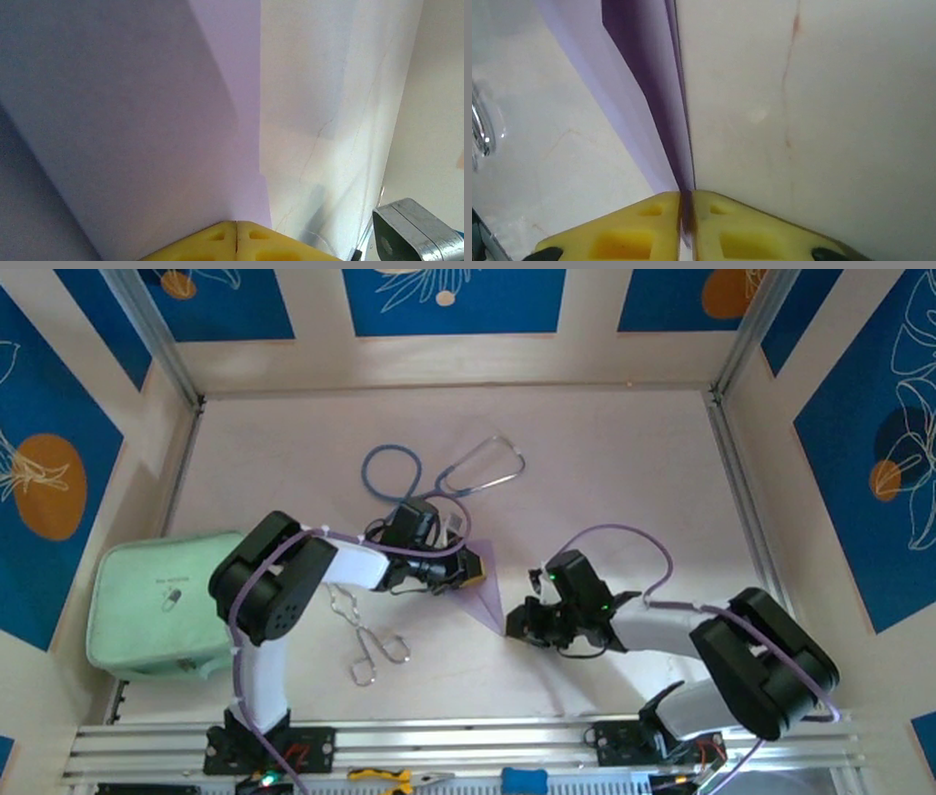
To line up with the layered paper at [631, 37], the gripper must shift left.
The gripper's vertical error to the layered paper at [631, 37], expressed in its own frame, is 4.0 centimetres up.
